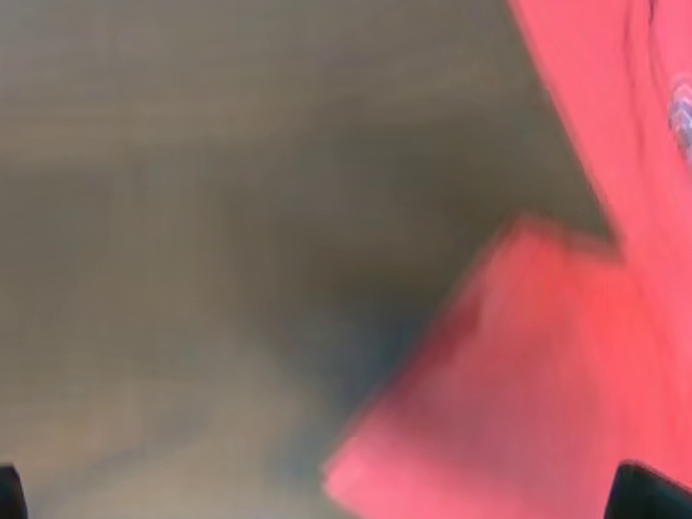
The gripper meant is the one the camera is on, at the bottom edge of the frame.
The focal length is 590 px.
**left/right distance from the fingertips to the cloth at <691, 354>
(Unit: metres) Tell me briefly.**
0.196m to the right, roughly.

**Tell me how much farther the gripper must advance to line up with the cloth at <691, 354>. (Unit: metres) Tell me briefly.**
Approx. 0.195m.

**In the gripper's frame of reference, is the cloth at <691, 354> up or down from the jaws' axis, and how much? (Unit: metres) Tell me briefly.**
Shift 0.083m down.

